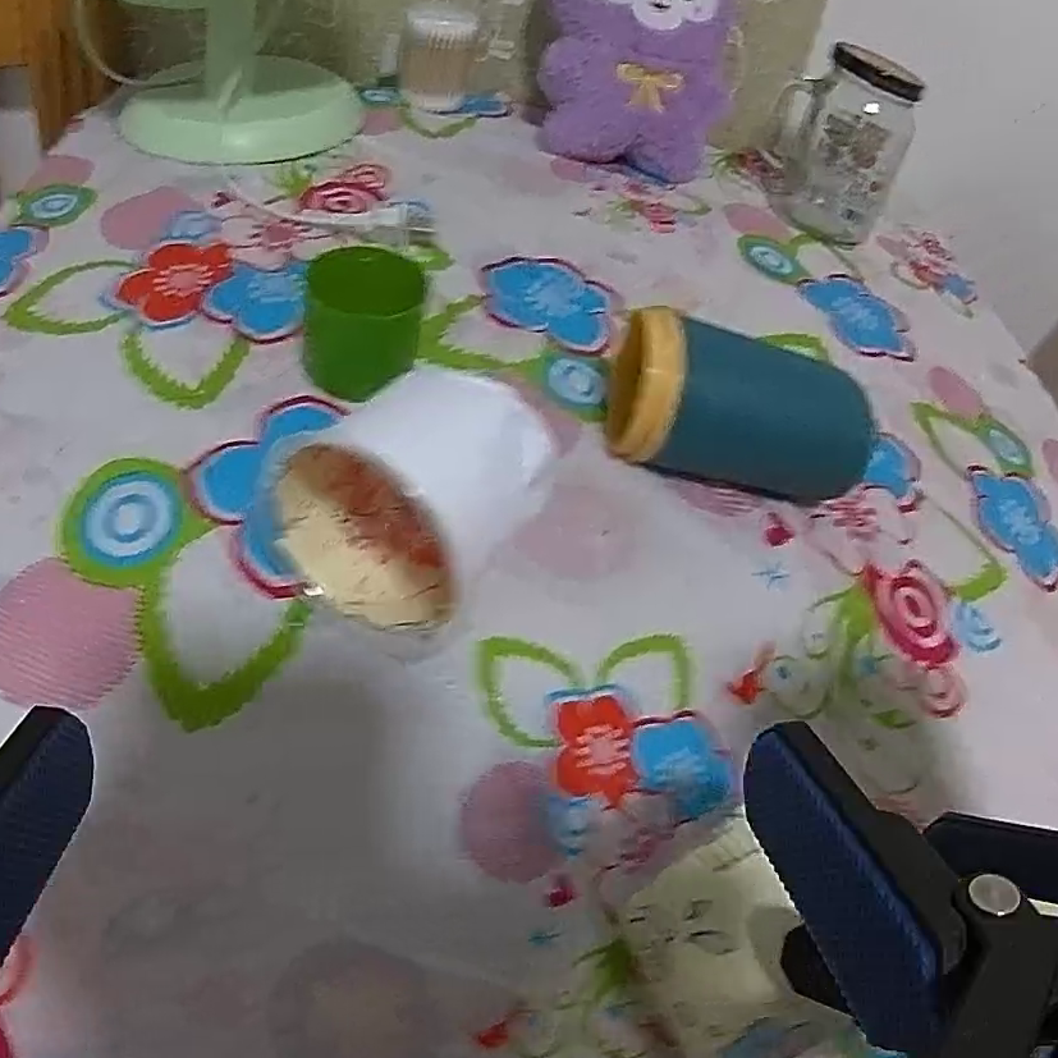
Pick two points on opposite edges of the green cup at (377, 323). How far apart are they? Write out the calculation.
Actual size ≈ 4.7 cm
Endpoints: (302, 321), (422, 325)
Size in the image = √((422 − 302)² + (325 − 321)²) = 120 px
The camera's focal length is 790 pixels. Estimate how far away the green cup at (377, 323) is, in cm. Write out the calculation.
Distance = focal length × actual size / size in the image = 790 × 4.7 / 120 = 30.9 cm
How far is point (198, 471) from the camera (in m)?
0.291
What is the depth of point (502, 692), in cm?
24.6
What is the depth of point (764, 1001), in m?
0.135
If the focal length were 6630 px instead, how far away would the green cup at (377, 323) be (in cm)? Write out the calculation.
Distance = focal length × actual size / size in the image = 6630 × 4.7 / 120 = 259.7 cm
